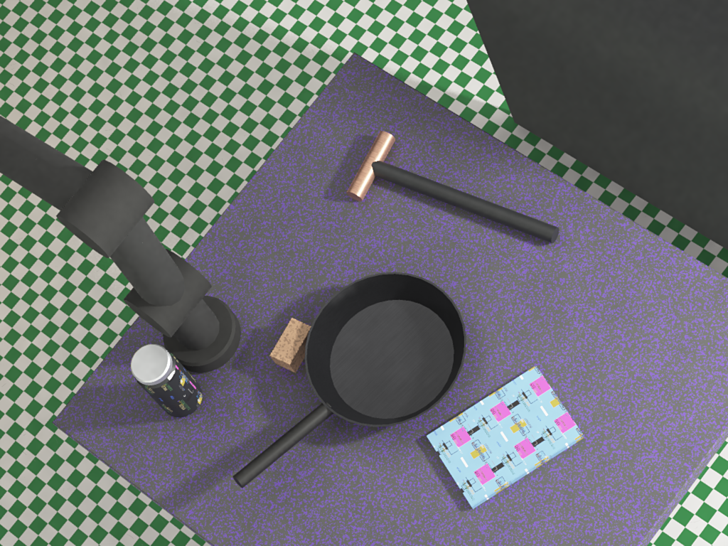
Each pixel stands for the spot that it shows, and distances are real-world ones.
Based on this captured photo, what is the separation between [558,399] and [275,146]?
1.215 m

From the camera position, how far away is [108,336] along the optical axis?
13.084 ft

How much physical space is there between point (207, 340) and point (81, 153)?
1123mm

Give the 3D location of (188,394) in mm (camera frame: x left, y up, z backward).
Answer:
(256, -177, -3108)

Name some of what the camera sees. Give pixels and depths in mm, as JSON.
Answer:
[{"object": "book", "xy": [505, 436], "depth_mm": 3010}, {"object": "jar", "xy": [166, 380], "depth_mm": 3042}]

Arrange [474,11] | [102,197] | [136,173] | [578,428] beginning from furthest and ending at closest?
[136,173], [474,11], [578,428], [102,197]

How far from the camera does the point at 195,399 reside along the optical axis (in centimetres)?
313.6

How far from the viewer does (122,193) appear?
106.66 inches

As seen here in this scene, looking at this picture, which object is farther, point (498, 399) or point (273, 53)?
point (273, 53)

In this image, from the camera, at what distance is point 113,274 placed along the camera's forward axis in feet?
13.251

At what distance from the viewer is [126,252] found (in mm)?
2807

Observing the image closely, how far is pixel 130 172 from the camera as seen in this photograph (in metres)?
4.122

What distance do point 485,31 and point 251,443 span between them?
36.22 inches

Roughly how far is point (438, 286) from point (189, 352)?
0.385m

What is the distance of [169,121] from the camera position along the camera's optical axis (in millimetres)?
4146

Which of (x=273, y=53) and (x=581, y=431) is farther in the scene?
(x=273, y=53)

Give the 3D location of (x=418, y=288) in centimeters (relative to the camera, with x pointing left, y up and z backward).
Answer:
(-7.9, -2.2, -311.7)

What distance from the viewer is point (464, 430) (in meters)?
3.029
